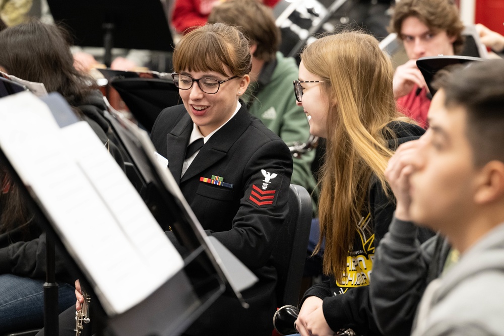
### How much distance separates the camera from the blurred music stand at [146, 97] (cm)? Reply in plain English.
Along the camera's viewing axis, the blurred music stand at [146, 97] is 249.8cm out.

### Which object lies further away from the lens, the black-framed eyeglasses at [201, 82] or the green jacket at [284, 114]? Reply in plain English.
In terms of distance to the camera, between the black-framed eyeglasses at [201, 82] and the green jacket at [284, 114] the larger belongs to the green jacket.

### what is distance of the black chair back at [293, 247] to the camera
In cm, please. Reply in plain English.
Seen from the camera, the black chair back at [293, 247] lies at a depth of 201.9cm.

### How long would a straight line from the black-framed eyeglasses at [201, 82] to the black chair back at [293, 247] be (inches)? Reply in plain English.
In the real scene, the black-framed eyeglasses at [201, 82] and the black chair back at [293, 247] are separated by 16.1in, point to point.

